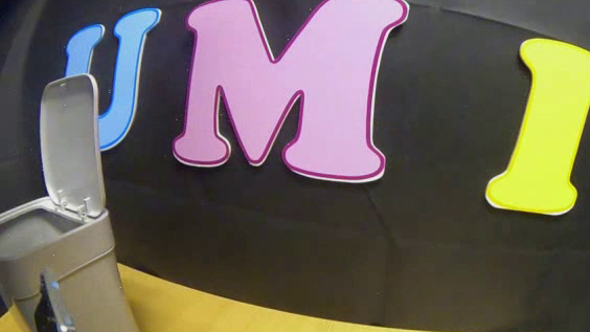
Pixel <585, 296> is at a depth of 0.397 m.
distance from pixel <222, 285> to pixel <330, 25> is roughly 0.553 m
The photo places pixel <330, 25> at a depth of 0.427 m.
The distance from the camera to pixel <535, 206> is 0.400 m.
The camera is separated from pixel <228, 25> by 0.471 m.
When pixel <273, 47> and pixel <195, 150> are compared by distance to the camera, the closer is pixel <273, 47>.
